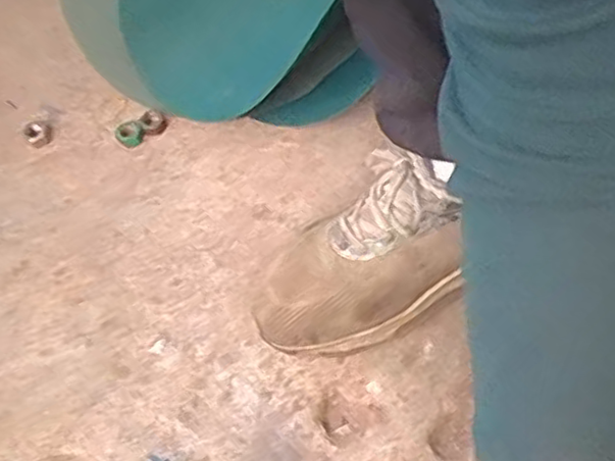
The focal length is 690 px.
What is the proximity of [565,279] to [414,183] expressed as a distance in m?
0.193

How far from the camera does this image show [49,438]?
55.9cm

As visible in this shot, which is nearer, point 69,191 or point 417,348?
point 417,348

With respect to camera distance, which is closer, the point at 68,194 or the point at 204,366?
the point at 204,366

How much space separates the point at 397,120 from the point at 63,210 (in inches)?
14.14

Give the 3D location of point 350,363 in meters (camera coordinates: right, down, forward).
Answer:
(0.035, 0.108, 0.559)

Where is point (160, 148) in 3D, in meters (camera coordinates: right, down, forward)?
(-0.146, -0.082, 0.700)

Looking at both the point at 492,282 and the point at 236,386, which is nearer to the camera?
the point at 492,282

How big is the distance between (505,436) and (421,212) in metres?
0.204

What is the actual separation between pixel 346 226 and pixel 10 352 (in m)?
0.308

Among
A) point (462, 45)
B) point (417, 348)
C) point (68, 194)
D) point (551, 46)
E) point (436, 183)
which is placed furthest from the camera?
point (68, 194)

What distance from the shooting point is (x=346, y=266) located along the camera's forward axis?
0.521 meters

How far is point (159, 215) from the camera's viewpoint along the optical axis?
65.6 centimetres

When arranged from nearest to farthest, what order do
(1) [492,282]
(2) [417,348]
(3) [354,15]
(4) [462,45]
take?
(4) [462,45] < (1) [492,282] < (3) [354,15] < (2) [417,348]

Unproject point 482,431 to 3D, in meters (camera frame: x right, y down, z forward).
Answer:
(0.090, 0.103, 0.349)

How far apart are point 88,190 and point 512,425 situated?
1.587 feet

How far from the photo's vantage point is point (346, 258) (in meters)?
0.525

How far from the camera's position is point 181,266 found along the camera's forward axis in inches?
24.66

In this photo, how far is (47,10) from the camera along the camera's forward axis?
2.765 feet

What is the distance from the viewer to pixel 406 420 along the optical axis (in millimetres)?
534

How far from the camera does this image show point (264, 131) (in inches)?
27.40

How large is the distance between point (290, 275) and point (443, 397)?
0.154 m

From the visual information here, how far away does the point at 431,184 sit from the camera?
1.621 feet
